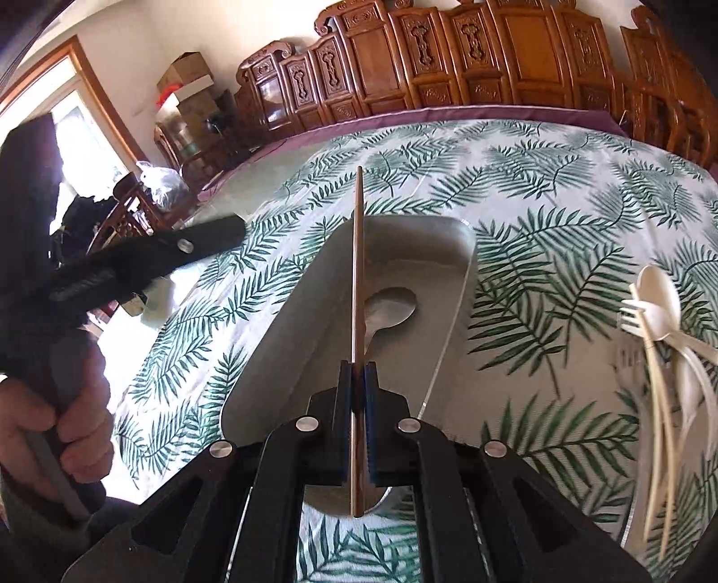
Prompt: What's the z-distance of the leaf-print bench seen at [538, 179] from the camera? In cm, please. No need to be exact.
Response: 27 cm.

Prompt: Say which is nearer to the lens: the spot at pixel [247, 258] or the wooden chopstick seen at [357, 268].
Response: That would be the wooden chopstick seen at [357, 268].

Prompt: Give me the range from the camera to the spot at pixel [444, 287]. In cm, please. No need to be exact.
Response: Roughly 22 cm.

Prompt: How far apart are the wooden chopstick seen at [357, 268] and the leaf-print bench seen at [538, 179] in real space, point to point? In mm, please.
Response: roughly 292 mm

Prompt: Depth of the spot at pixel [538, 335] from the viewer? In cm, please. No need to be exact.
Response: The depth is 17 cm.

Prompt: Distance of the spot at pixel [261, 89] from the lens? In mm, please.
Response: Around 1249 mm.

